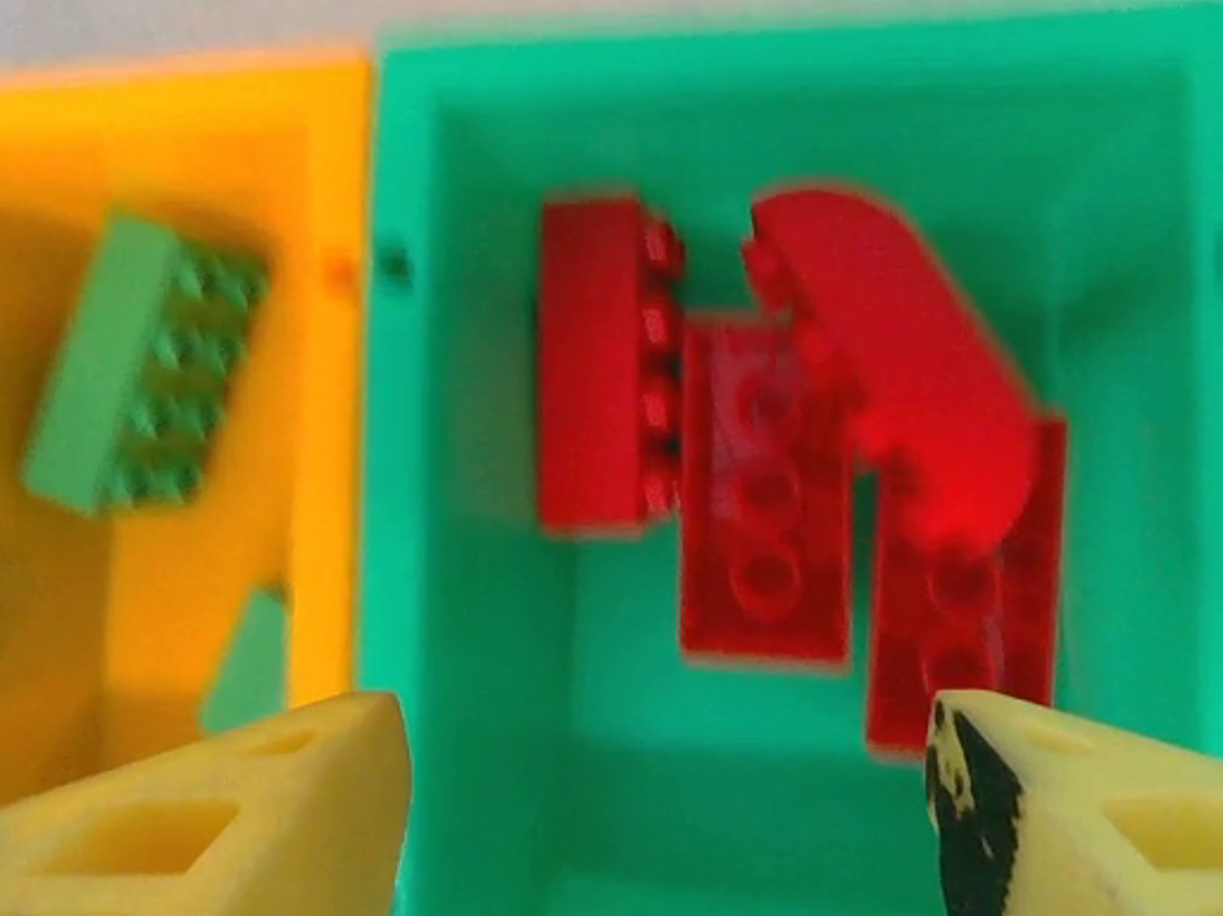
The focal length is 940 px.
**What displacement of the small green brick at (155, 343), in camera-frame left/right, up/down and forward/back, would make it coincide with the orange-yellow plastic bin at (60, 636)?
A: right 3.3 centimetres, then down 6.8 centimetres, then forward 1.9 centimetres
B: right 3.3 centimetres, then up 6.8 centimetres, then forward 1.9 centimetres
C: left 3.3 centimetres, then up 6.8 centimetres, then forward 1.9 centimetres
D: left 3.3 centimetres, then down 6.8 centimetres, then forward 1.9 centimetres**
D

**Can you tell me if the small green brick at (155, 343) is narrow enough for a gripper that opens to 2.2 centimetres?
A: No
B: Yes**
A

